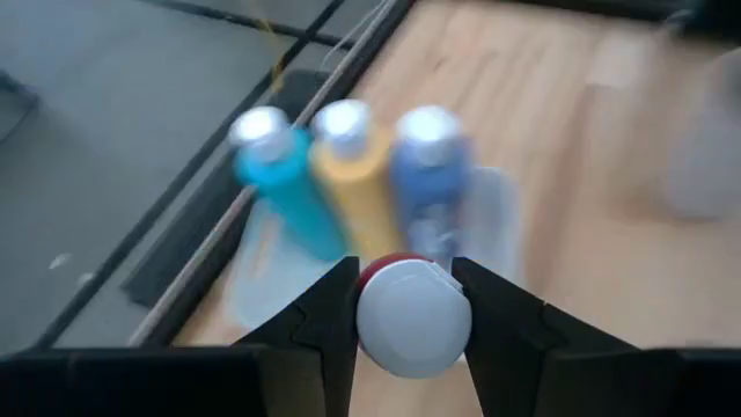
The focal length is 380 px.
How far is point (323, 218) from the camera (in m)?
0.280
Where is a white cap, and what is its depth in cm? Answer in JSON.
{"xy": [261, 127], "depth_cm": 21.9}
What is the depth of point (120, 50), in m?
2.093
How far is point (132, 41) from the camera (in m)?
2.125
